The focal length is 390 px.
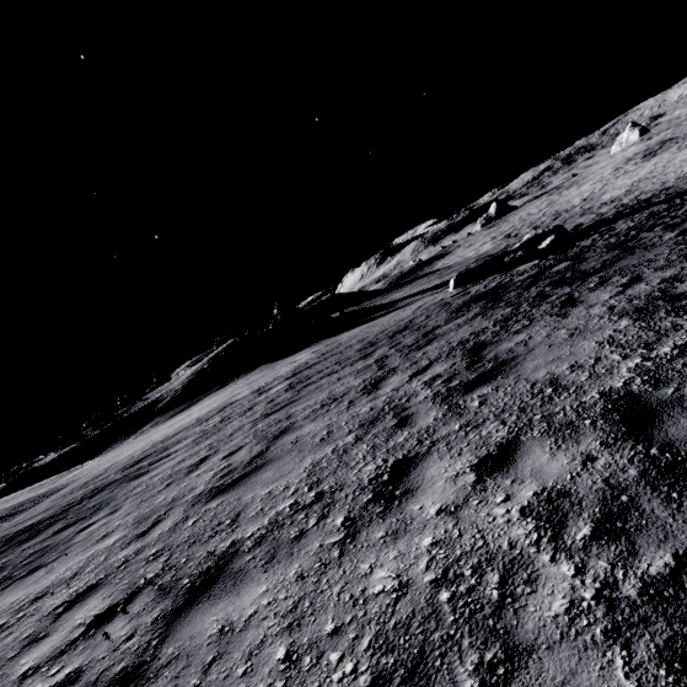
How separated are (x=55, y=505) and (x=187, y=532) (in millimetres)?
9067

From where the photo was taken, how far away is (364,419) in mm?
6346

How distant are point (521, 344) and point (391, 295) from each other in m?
37.1

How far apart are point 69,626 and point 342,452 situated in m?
3.51

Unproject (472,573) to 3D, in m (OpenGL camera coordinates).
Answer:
(0.81, -1.46, -2.48)

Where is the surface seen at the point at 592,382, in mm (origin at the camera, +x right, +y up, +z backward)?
(2631, -427, -4242)

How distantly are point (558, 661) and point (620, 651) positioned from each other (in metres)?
0.26

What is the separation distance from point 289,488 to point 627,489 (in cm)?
360

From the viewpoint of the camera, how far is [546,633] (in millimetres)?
1940

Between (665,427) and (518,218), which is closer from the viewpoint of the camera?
(665,427)

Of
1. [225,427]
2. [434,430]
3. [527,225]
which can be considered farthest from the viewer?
[527,225]

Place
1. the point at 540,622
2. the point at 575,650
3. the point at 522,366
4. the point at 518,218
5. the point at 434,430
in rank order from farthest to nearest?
the point at 518,218 → the point at 522,366 → the point at 434,430 → the point at 540,622 → the point at 575,650

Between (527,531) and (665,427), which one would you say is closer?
(527,531)

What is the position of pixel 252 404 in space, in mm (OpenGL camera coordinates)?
(-3083, -2094, -13075)

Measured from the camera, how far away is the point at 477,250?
63430 mm

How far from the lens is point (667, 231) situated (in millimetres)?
10803

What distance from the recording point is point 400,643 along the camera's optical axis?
7.27ft

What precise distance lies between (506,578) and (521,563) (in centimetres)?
14

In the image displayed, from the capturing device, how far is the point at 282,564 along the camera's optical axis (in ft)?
11.3

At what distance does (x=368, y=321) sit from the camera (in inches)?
930

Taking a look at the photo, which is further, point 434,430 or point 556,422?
point 434,430

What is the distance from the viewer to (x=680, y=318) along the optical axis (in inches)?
192

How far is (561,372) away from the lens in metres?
4.83
